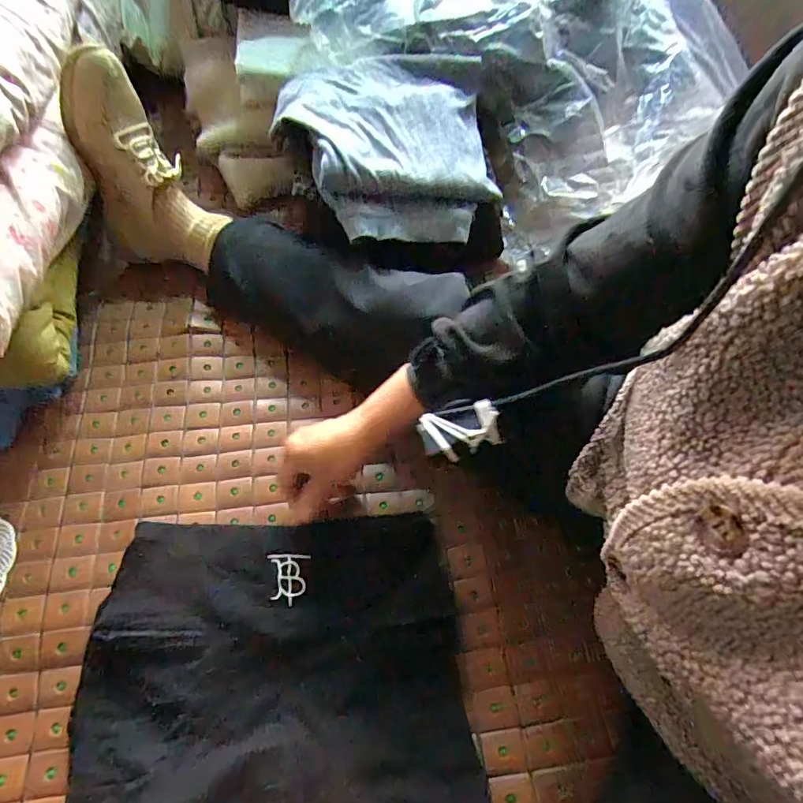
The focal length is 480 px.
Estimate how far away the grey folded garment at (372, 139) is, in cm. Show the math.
Edges: (272, 132), (480, 132)
Real size ~ 24.0 cm
Apparent size = 480 - 272 = 208 px
Depth = focal length * real size / apparent size = 480 * 24.0 / 208 = 55.4 cm
